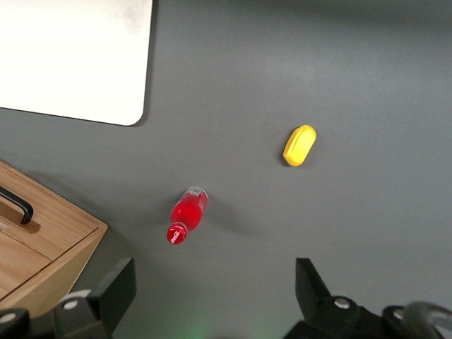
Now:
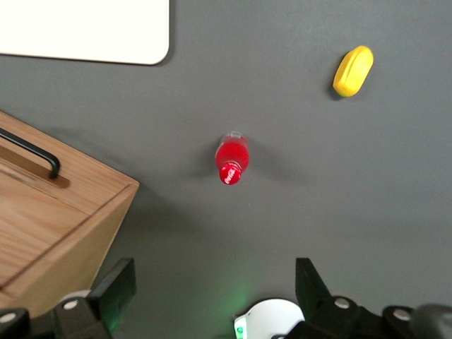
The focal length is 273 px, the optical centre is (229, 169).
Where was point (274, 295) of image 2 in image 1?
out of view
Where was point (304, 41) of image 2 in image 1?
[259, 116]
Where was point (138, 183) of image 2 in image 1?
[106, 226]
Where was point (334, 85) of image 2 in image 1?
[284, 155]
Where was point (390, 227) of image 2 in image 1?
[335, 281]
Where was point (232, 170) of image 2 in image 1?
[177, 232]
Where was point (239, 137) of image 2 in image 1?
[197, 194]
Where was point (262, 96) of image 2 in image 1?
[221, 158]
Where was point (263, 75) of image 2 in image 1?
[223, 141]
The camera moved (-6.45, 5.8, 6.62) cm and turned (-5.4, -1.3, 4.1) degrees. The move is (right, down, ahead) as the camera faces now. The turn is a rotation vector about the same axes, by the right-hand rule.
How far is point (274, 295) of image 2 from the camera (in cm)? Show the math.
In image 1: out of view, so can't triangulate
Estimated depth ≈ 61.1 cm
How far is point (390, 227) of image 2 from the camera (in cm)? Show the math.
In image 1: (335, 281)
Lens distortion: small
Without the rotation = (335, 281) rotated by (5.4, 1.3, -4.1) degrees = (345, 245)
Disparity in x = 345 - 390 = -45 px
Pixels from centre = 345 - 229 = 116 px
Depth = (focal length · move right - pixels from centre · move ahead) / disparity = (273 · (-6.45) - 116 · 6.62) / (-45) = (-1760.85 - 767.92) / (-45) = -2528.77 / (-45) = 56.2 cm
